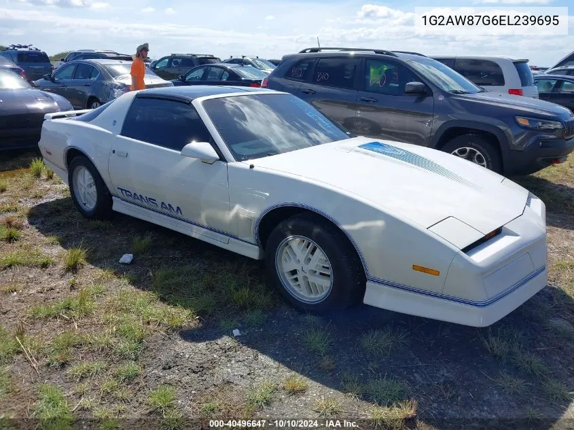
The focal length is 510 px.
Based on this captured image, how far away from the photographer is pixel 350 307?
10.7ft

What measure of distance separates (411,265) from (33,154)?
7298 millimetres

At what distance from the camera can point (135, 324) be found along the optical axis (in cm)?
331

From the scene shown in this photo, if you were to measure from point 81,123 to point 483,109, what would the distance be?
182 inches

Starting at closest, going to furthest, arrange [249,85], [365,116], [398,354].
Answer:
1. [398,354]
2. [365,116]
3. [249,85]

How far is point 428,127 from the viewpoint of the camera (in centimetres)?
651

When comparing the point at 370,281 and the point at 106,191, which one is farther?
the point at 106,191

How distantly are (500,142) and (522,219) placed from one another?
124 inches

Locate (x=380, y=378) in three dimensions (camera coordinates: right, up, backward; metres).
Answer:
(0.51, -0.90, -2.80)

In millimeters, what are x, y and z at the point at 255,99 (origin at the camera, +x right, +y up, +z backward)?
(-273, 988, -4328)

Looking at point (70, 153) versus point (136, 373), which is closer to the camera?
point (136, 373)

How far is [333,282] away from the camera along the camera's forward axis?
317 cm

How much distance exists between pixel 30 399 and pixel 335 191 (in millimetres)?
2041

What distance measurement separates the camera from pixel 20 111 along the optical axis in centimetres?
753

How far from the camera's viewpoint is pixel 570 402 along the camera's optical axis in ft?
8.65

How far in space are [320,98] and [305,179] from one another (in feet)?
13.9

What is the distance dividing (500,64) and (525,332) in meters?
7.01

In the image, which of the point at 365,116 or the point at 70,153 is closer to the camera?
the point at 70,153

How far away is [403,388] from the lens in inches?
107

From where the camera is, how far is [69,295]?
374 cm

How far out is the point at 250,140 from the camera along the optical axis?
386 centimetres

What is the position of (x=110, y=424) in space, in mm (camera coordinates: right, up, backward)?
(-868, -1029, -2488)

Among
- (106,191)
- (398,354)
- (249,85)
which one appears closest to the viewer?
(398,354)
